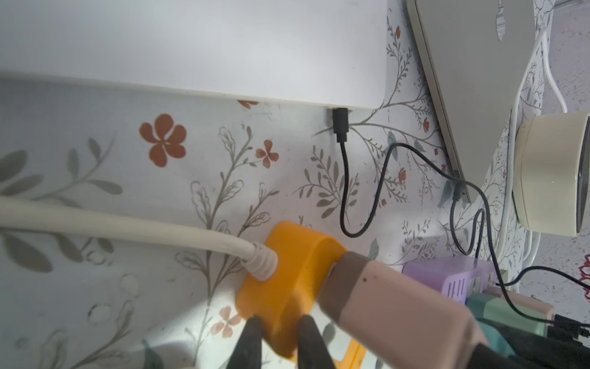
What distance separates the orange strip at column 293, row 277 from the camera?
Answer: 87 mm.
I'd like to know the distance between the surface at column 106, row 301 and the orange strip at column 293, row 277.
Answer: 61 mm.
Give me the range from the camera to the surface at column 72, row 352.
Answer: 69 mm.
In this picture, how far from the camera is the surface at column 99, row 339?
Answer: 73 mm.
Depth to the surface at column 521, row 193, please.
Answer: 339 mm.
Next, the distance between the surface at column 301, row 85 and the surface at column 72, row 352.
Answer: 114 mm.
